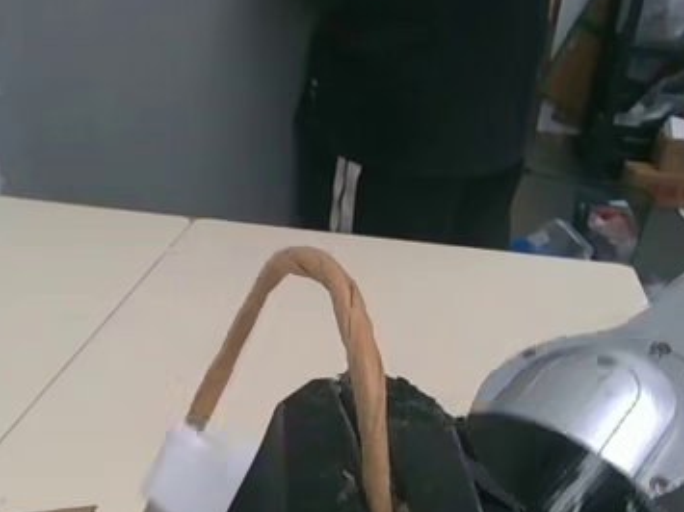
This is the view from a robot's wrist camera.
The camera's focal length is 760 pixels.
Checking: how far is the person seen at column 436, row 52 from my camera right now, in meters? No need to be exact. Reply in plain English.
The depth of the person seen at column 436, row 52 is 0.90 meters.

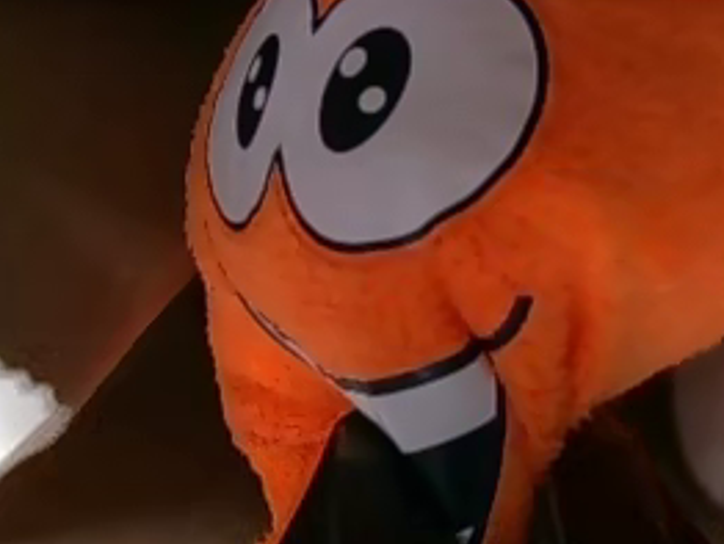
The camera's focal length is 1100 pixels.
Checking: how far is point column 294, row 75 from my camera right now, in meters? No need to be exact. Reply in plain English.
The depth of point column 294, row 75 is 0.09 meters.

